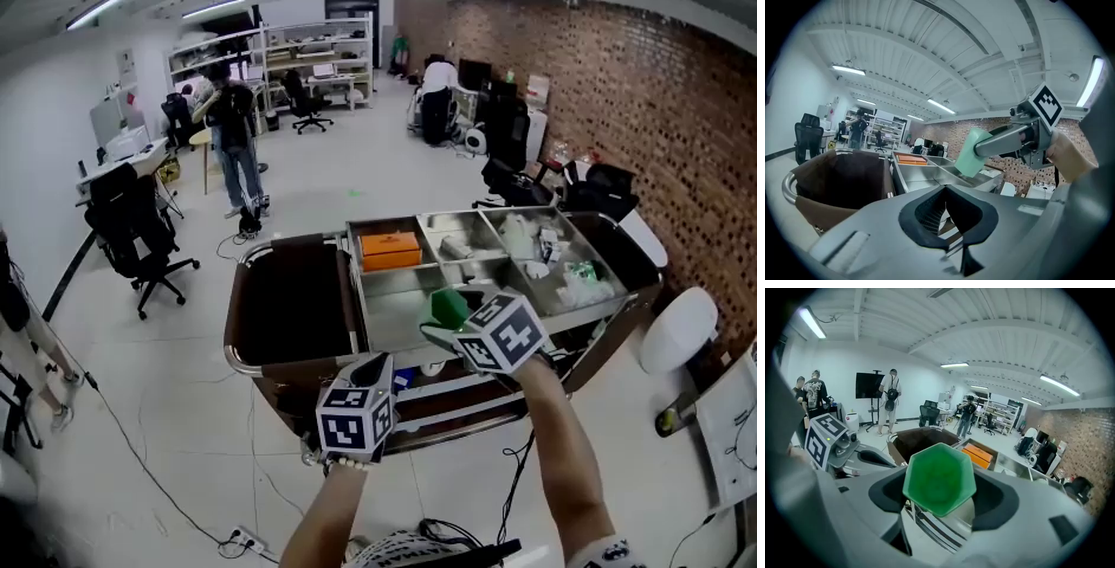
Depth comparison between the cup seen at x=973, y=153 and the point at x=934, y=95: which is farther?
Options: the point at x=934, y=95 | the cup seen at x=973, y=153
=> the point at x=934, y=95
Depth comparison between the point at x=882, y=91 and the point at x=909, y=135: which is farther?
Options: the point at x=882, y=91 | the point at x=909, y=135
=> the point at x=909, y=135
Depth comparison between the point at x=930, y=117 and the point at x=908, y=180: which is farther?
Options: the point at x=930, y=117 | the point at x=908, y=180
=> the point at x=930, y=117
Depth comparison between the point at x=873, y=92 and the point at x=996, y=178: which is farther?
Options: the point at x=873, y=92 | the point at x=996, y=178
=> the point at x=873, y=92
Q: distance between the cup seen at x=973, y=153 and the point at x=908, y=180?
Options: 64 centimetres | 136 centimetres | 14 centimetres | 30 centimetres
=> 30 centimetres
